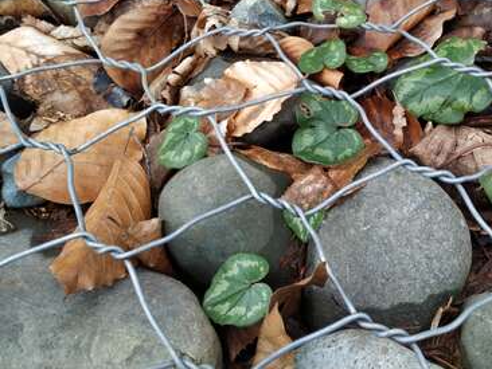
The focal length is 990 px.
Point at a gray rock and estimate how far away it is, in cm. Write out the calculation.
Pixel: (393, 251)
Edges: (316, 328), (444, 192)
Apparent size = √((444 - 316)² + (328 - 192)²) = 187 px
Actual size ≈ 9.8 cm
Distance = focal length · actual size / apparent size = 990 · 9.8 / 187 = 51.9 cm
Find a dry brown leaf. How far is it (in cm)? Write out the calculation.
Pixel: (109, 230)
Edges: (73, 293), (143, 169)
Apparent size = √((143 - 73)² + (293 - 169)²) = 142 px
Actual size ≈ 7.5 cm
Distance = focal length · actual size / apparent size = 990 · 7.5 / 142 = 52.3 cm
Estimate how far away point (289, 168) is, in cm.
55.0
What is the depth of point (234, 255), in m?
0.509
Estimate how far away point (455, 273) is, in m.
0.514
